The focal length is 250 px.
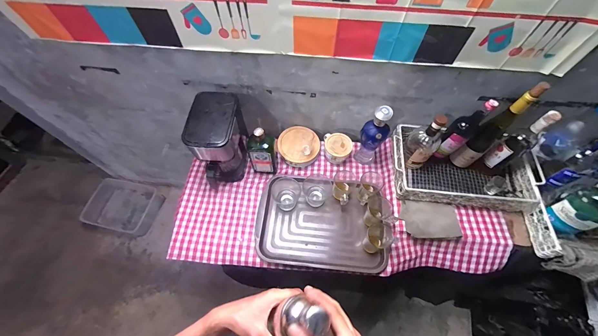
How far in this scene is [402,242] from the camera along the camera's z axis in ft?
2.597

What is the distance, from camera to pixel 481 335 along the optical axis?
1.171 meters

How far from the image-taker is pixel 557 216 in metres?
0.715

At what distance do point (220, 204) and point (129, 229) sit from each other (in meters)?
0.917

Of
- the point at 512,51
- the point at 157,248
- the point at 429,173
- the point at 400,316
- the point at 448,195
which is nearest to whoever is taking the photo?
the point at 512,51

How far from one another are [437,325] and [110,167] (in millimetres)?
2050

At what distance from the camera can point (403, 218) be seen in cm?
80.8

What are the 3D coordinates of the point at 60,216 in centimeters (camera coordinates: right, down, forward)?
(-143.3, 29.3, 151.3)

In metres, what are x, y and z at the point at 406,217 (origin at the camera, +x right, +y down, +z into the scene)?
(0.343, 0.157, 0.805)

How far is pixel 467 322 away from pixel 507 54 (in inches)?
49.99

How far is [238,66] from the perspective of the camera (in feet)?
2.448

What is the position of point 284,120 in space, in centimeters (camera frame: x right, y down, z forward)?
(-5.6, -17.6, 94.1)

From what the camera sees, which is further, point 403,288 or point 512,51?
point 403,288

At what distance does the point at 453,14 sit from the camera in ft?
1.850

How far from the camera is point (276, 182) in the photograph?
87.6 cm

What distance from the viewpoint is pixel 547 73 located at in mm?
651

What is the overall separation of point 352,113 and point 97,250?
64.60 inches

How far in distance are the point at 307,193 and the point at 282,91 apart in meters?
0.348

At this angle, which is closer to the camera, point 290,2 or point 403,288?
point 290,2

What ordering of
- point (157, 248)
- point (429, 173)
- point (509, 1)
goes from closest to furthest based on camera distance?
1. point (509, 1)
2. point (429, 173)
3. point (157, 248)

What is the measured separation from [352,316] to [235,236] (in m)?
0.910

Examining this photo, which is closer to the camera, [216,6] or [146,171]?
[216,6]

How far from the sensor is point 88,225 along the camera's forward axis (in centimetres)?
151.0
